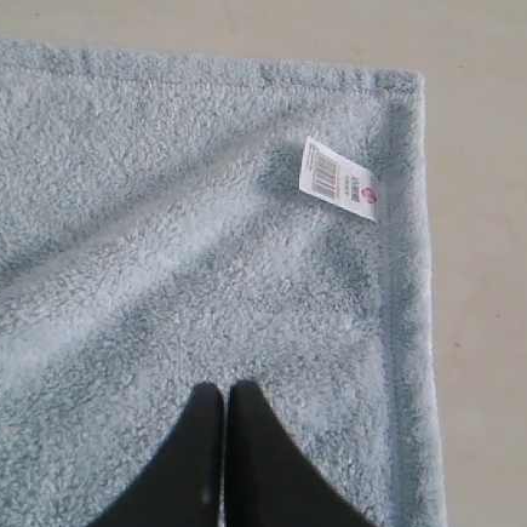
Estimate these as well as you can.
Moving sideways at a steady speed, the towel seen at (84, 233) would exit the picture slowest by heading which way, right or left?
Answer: right
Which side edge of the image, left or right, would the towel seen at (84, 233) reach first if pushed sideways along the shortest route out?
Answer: left
